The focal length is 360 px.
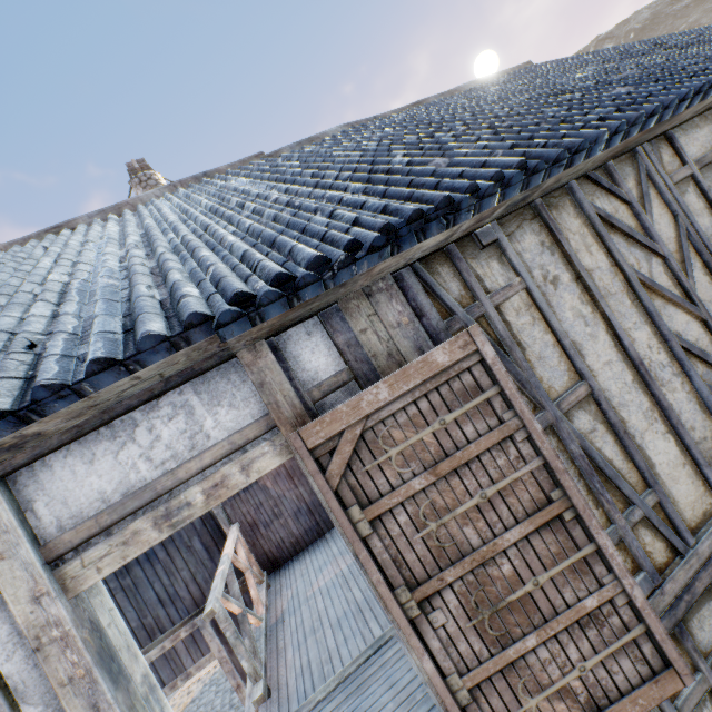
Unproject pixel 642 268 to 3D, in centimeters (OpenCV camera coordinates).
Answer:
(235, -72, 292)

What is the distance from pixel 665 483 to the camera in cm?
259

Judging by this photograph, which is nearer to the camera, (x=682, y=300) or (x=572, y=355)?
(x=572, y=355)

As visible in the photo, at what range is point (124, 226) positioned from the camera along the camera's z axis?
3863 millimetres

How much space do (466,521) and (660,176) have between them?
346 centimetres

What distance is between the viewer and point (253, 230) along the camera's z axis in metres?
2.21

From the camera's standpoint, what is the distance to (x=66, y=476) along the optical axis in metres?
1.76

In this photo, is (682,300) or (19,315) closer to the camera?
(19,315)

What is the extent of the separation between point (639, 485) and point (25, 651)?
144 inches

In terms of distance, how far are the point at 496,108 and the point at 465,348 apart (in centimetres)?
329

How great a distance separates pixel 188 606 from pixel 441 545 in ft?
22.5

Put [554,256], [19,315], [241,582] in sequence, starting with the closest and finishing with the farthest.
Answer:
1. [19,315]
2. [554,256]
3. [241,582]

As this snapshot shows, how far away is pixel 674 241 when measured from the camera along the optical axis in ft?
10.1

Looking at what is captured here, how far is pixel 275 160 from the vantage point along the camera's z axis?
4848 mm

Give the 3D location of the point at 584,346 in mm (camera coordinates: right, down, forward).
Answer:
(1697, -70, 2643)

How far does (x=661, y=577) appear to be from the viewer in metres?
2.43

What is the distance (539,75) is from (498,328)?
5.47m

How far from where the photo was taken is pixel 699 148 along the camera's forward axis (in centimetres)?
337

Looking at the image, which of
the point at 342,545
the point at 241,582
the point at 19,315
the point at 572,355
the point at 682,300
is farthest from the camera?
the point at 241,582

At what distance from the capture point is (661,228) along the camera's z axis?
306cm

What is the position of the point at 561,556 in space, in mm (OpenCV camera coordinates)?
(1095, 1071, 1899)

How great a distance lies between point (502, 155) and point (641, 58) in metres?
3.74
